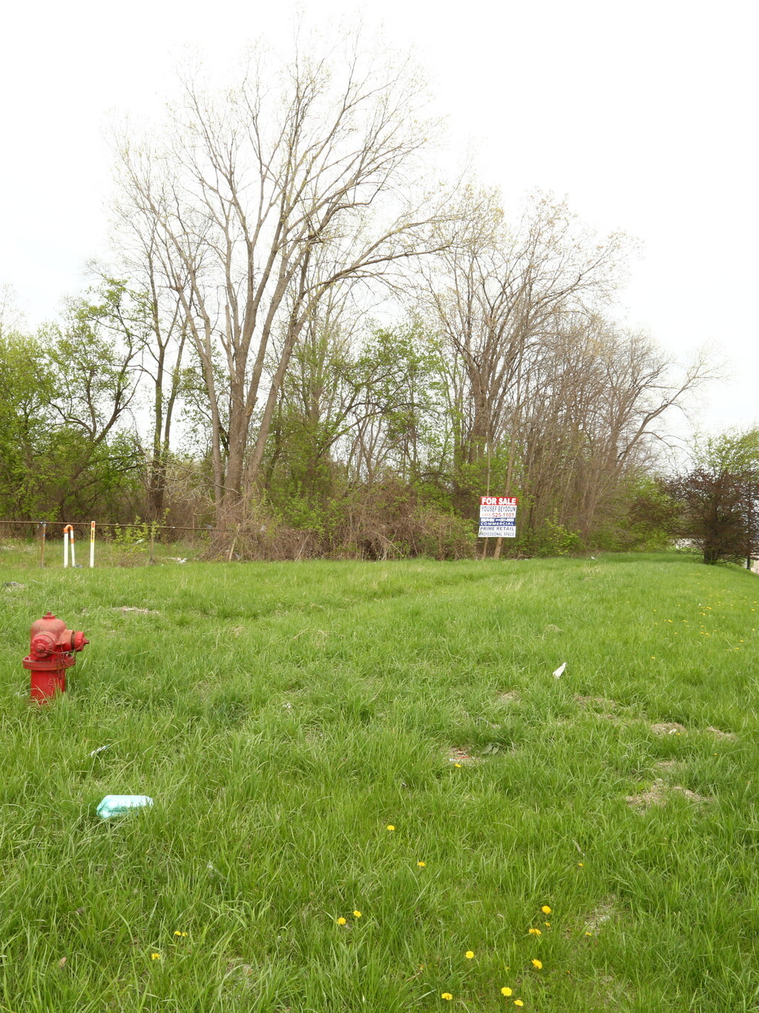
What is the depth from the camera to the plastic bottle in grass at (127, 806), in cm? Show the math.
Edge pixels: (96, 810), (152, 798)
Actual span parallel to the image plane ≈ 26.5 cm
Span in pixels = √((152 − 96)² + (810 − 798)²) = 57 px
Focal length ≈ 620 px
Distance = focal length × actual span / span in pixels = 620 × 26.5 / 57 = 288.2 cm
